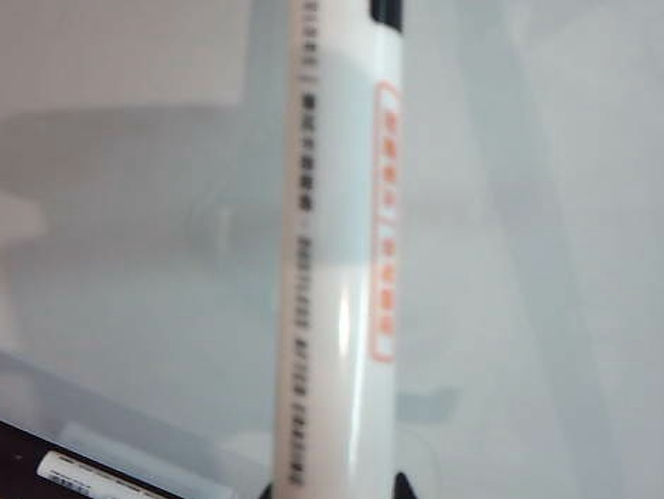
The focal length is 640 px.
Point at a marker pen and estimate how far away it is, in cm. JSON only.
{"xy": [332, 252], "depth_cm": 7.8}
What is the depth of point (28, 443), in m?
0.36
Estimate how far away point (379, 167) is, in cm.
8.1
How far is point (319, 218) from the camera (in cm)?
7.8
